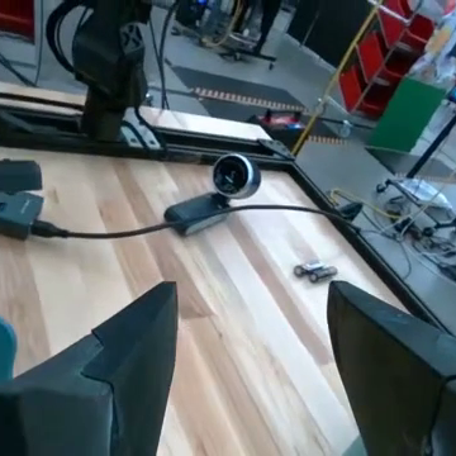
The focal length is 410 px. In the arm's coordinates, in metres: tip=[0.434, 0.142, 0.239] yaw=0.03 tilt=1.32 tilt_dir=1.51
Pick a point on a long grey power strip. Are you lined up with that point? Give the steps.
Long grey power strip: pixel (10, 217)
Going straight down, the gripper lands: below the picture
Offset right in the picture ~ -0.152 m
Offset up in the picture ~ 0.256 m
Picture right, in the arm's axes = (cos(yaw), sin(yaw)) = (cos(0.03), sin(0.03)) = (1.000, 0.030)
Picture up, in the arm's axes = (-sin(yaw), cos(yaw)) = (-0.030, 1.000)
Move = offset right * picture right + offset up * picture up = -0.152 * (1.000, 0.030) + 0.256 * (-0.030, 1.000) = (-0.160, 0.251) m
Goal = tip + move = (0.434, 0.142) + (-0.160, 0.251) = (0.274, 0.393) m
Distance to move = sqrt((-0.160)**2 + 0.251**2) = 0.298 m
Lined up (within 0.02 m)? 0.298 >= 0.02, so no
